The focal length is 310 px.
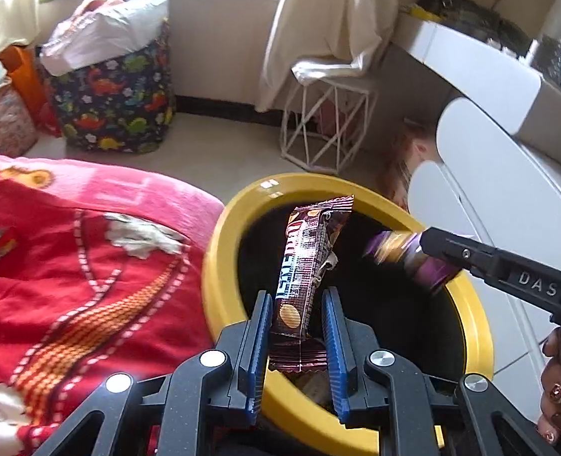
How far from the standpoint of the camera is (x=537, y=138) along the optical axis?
1.412 feet

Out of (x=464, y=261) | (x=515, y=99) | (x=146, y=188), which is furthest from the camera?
(x=515, y=99)

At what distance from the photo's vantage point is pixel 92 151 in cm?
105.9

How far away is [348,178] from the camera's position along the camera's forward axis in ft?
4.236

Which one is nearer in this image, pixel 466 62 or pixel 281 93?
pixel 466 62

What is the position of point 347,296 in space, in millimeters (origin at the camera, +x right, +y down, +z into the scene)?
(76, 78, 341)

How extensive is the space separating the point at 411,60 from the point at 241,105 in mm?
811

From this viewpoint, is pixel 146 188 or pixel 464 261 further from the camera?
pixel 146 188

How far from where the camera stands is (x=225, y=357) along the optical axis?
78mm

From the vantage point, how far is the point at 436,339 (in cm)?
28.5

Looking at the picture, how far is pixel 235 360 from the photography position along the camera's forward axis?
81 mm

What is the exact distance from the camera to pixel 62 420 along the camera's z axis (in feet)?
0.439

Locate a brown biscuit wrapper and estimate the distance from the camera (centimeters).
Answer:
(302, 280), 11.5 centimeters

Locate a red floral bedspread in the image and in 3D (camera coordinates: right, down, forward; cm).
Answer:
(43,289), at (-19.5, 5.0, 19.4)

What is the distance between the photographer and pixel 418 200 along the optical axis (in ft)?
2.581

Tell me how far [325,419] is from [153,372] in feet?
0.406

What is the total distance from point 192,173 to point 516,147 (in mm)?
1026

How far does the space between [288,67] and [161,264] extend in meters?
1.081

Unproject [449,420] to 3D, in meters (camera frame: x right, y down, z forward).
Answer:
(0.043, 0.050, 0.060)
